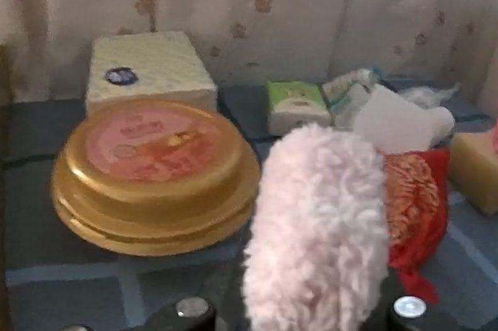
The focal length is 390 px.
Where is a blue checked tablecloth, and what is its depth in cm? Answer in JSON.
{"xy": [120, 274], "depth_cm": 17.5}
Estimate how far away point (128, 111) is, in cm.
21.4
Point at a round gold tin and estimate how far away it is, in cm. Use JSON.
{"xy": [155, 181], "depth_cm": 16.9}
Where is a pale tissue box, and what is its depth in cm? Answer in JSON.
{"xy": [149, 75], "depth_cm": 25.8}
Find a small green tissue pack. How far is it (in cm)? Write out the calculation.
Pixel: (297, 107)
Opposite edges: (268, 108), (326, 105)
Span in pixels = √((326 - 268)² + (108 - 105)²) = 58 px
True span ≈ 4.9 cm
Distance from the camera = focal length · true span / span in pixels = 390 · 4.9 / 58 = 32.9 cm
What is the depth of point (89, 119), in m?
0.199
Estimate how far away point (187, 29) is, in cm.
35.2
